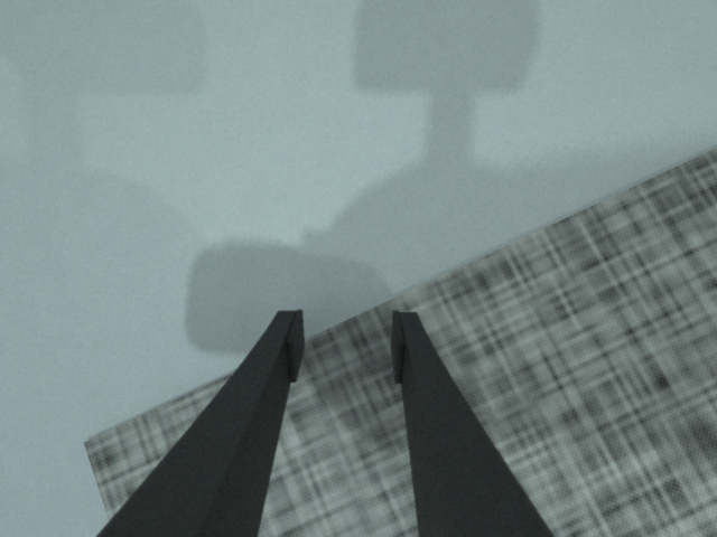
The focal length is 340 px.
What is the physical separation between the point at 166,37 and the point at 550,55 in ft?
0.53

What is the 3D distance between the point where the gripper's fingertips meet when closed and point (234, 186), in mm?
74

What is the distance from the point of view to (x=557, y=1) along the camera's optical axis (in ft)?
0.47

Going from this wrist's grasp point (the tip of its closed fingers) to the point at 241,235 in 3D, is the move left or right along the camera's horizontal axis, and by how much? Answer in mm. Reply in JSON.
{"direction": "left", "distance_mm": 43}

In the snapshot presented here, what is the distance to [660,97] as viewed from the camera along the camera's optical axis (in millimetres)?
135

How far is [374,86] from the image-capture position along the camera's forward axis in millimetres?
142

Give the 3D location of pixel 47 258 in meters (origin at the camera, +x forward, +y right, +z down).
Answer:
(0.139, -0.126, -0.004)

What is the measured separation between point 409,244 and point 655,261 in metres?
0.09

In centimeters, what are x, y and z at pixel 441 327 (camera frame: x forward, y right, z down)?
(12.7, 3.1, 2.2)

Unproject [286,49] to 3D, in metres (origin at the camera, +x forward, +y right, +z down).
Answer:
(0.146, -0.031, -0.093)

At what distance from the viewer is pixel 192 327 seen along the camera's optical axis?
0.436 ft

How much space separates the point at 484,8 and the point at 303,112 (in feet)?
0.29

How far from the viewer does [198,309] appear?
0.439 feet

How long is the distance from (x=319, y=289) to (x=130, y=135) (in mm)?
103

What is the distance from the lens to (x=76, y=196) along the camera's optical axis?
142 millimetres

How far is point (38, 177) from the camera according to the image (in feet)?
0.47

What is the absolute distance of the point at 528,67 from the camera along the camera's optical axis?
140mm

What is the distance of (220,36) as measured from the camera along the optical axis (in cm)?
14.8

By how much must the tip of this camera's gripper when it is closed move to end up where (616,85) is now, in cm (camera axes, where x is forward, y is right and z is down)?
(1.6, 10.6, -9.4)

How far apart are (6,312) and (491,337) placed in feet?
0.62

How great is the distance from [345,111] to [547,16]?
0.09 m

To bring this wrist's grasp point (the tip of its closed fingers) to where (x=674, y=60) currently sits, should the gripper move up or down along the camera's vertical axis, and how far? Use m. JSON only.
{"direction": "up", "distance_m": 0.104}
